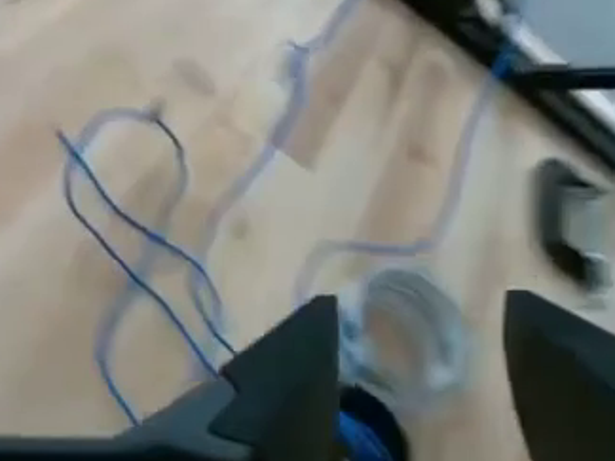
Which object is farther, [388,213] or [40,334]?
[388,213]

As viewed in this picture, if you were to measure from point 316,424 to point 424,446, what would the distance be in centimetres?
34.0

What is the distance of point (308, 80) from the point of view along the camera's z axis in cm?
52.0

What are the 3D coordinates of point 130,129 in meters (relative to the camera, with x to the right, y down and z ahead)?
(-0.112, -0.065, 0.402)

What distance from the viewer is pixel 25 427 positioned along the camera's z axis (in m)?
0.291

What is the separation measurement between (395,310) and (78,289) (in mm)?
204

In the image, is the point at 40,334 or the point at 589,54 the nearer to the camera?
the point at 40,334

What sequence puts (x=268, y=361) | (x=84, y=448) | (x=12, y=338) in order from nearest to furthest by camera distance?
(x=84, y=448)
(x=268, y=361)
(x=12, y=338)

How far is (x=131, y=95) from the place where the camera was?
41.5 centimetres

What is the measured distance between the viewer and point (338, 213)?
18.07 inches

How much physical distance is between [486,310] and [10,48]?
384mm

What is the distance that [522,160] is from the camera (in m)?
0.642

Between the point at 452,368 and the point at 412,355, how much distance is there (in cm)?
3.8

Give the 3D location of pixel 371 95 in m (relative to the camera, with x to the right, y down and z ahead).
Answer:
(0.059, -0.123, 0.555)

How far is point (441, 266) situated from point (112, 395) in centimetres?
27.2

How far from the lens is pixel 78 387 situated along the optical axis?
31.0cm

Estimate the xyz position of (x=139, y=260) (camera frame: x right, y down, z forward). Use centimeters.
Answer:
(-9.4, 1.7, 36.0)

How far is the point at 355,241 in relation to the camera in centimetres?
45.4

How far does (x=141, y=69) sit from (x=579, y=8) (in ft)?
10.621

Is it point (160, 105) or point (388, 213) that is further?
point (388, 213)

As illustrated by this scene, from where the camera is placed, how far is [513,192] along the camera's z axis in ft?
1.960

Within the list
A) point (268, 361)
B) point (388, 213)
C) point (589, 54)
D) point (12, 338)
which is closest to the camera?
point (268, 361)

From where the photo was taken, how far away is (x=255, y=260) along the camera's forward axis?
1.313 feet
